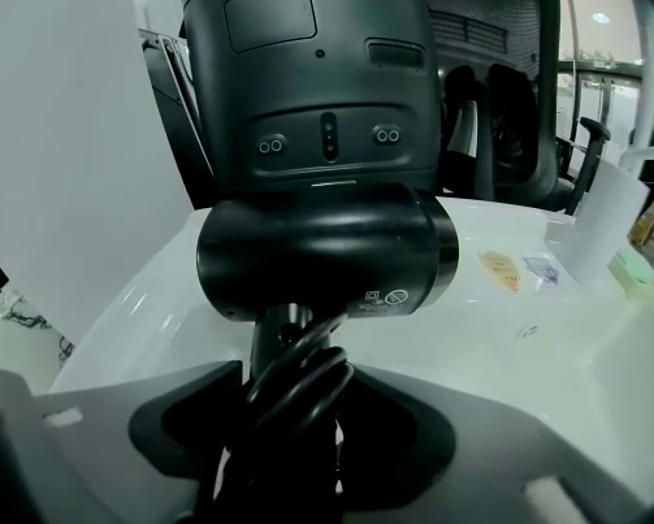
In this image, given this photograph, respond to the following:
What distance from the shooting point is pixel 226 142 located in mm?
346

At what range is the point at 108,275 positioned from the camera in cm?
20.5

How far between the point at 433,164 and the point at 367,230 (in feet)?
1.504

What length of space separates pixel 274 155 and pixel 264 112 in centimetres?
8.7

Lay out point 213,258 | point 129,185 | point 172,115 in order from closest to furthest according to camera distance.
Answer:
point 213,258 < point 129,185 < point 172,115

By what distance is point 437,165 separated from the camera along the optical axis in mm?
443

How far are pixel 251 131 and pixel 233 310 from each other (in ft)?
1.255

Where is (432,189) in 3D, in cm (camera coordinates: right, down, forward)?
(26.9, -18.2, 46.9)

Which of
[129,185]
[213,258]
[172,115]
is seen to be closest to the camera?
[213,258]

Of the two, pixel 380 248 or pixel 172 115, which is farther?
pixel 172 115

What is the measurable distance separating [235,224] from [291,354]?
7.3 centimetres

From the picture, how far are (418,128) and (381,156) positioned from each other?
103mm

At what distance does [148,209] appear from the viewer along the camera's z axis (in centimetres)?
29.0

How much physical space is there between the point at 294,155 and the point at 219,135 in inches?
6.69

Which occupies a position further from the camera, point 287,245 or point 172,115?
point 172,115

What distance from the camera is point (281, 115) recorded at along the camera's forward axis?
0.321 meters

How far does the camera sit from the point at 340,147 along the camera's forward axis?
0.370 meters

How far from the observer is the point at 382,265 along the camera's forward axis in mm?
105

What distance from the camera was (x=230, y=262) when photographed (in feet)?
0.314

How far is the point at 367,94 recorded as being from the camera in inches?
12.19

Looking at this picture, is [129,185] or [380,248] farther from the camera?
[129,185]

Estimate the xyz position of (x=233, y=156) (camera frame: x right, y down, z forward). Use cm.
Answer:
(-19.3, -23.1, 36.5)

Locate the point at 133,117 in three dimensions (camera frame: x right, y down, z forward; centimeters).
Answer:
(-36.2, -29.7, 22.1)
